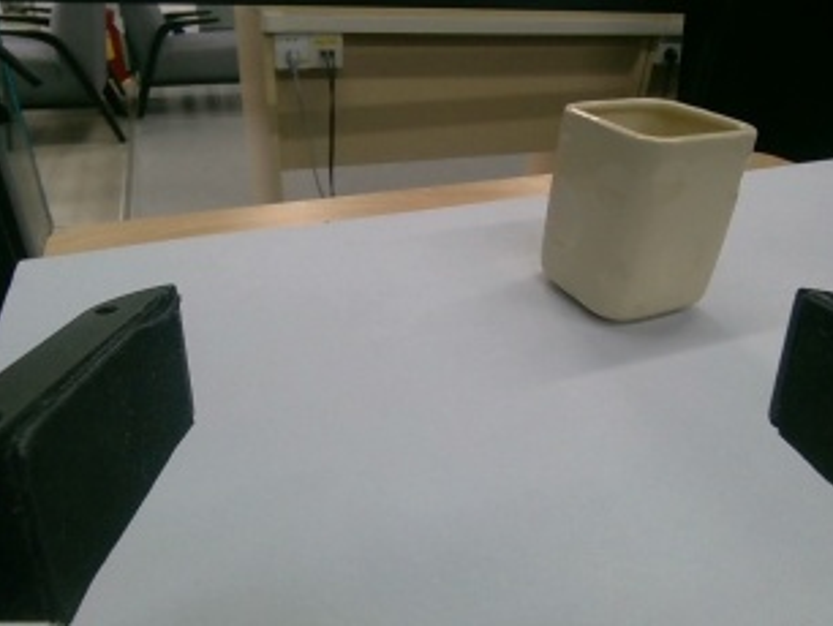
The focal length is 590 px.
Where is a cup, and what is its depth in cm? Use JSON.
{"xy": [643, 210], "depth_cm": 29.7}
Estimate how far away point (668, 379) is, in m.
0.30
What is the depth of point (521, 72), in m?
1.78
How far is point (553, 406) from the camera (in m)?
0.28
